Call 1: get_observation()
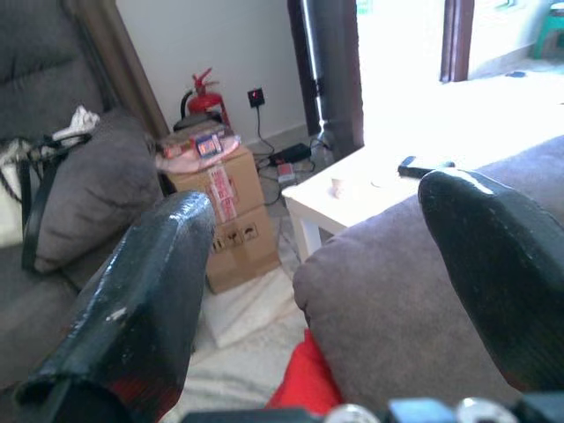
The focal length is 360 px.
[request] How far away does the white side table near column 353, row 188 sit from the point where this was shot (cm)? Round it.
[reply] 85
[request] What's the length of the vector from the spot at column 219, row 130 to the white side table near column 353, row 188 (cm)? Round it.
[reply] 42
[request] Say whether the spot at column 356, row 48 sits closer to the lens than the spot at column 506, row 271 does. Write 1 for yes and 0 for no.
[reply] 0
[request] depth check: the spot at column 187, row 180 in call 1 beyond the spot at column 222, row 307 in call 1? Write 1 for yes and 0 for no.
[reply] 0
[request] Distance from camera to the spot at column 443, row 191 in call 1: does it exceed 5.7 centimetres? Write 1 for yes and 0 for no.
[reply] 1
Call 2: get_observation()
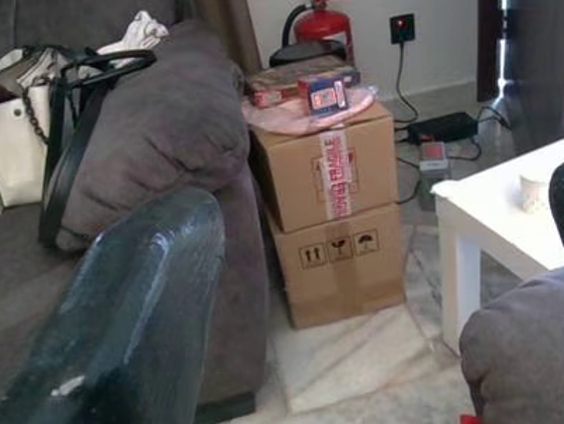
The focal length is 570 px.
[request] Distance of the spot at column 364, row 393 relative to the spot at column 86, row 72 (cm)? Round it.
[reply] 75
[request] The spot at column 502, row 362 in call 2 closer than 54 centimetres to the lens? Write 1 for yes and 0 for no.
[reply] 1
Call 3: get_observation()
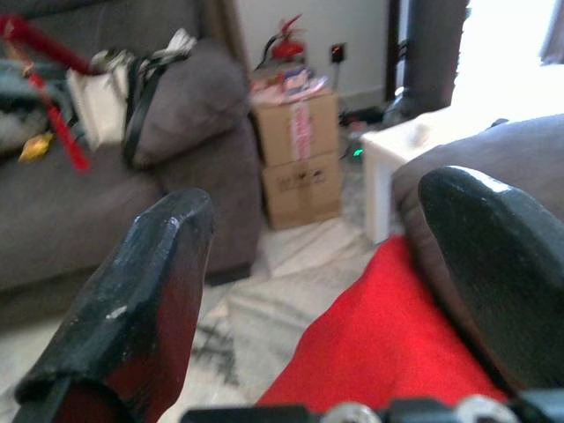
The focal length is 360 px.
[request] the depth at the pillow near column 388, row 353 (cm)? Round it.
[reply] 34
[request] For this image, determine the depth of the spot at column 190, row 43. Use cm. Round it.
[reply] 109
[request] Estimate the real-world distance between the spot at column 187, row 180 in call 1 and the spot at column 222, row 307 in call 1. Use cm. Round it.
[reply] 43
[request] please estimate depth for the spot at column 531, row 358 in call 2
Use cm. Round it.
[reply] 34
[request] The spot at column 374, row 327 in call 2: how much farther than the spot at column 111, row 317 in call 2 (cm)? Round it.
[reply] 109
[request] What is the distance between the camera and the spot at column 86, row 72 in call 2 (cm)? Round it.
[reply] 100
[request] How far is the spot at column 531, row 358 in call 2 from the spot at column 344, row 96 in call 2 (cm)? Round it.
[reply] 73
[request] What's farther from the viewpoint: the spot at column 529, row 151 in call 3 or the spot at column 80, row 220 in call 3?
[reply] spot at column 80, row 220 in call 3
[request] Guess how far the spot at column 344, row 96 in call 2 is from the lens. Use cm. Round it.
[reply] 100
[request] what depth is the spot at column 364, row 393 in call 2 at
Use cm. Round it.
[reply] 103
